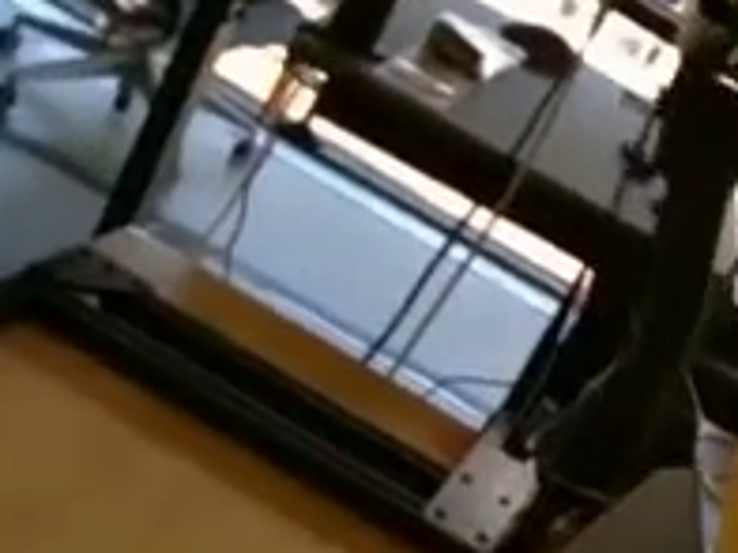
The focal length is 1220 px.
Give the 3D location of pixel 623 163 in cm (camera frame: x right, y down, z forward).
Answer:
(26.7, -12.0, 126.7)

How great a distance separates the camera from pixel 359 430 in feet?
2.822

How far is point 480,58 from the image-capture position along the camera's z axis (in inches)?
51.13

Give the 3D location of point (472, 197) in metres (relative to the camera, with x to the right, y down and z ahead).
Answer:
(0.097, -0.071, 1.119)

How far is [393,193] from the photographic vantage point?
11.914 ft

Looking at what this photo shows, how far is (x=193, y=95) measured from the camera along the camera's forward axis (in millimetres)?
2510

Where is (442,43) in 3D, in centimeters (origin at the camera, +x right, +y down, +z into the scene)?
(8.1, -24.2, 129.6)

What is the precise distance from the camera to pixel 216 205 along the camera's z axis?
125.63 inches

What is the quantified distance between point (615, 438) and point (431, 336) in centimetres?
234.2

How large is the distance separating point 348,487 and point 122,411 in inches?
5.64

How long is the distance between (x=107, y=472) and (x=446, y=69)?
638mm

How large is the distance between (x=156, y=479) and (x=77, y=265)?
204 mm

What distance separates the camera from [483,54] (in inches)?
52.10

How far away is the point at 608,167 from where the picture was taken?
4.001ft

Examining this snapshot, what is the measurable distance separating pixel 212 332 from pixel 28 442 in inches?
7.23

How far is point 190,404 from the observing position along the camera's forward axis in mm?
831

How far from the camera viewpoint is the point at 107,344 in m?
0.844
